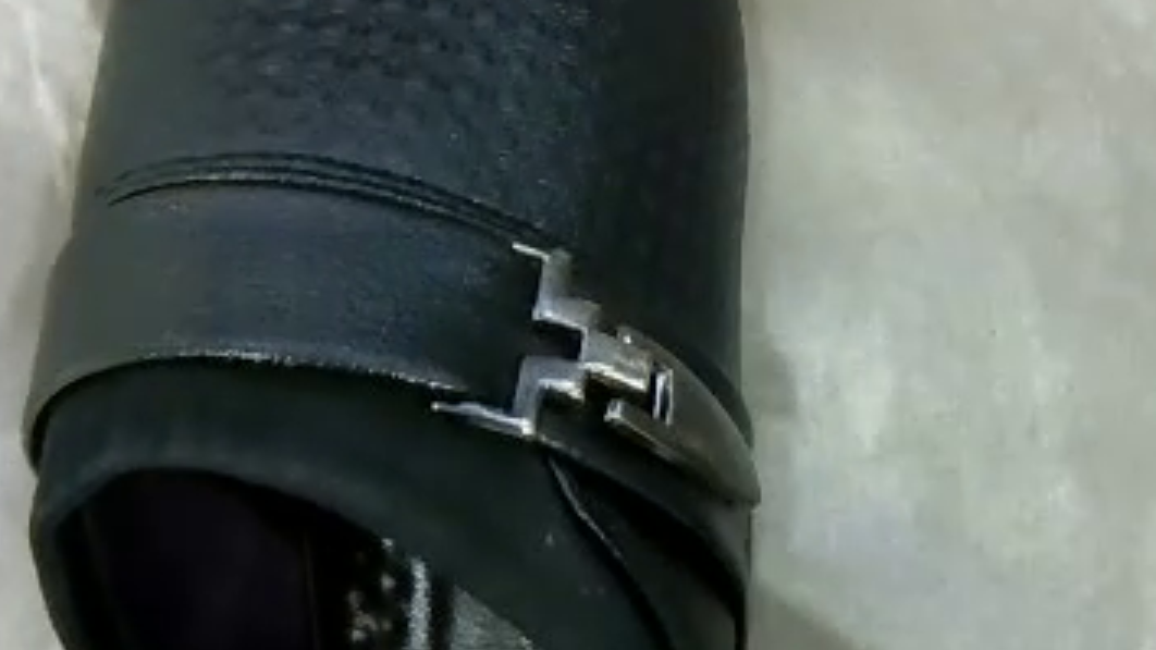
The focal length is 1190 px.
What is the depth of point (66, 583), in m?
0.121
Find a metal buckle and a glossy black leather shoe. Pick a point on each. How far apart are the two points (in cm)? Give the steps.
Metal buckle: at (648, 393), depth: about 12.6 cm
Glossy black leather shoe: at (386, 416), depth: about 11.3 cm
Difference in the image plane: about 2.6 cm
Depth difference = 12.6 - 11.3 = 1.3 cm
Distance = sqrt(difference in the image plane^2 + depth difference^2) = sqrt(2.6^2 + 1.3^2) = 2.9 cm
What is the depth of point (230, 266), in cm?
11.7
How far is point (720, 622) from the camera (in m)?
0.130
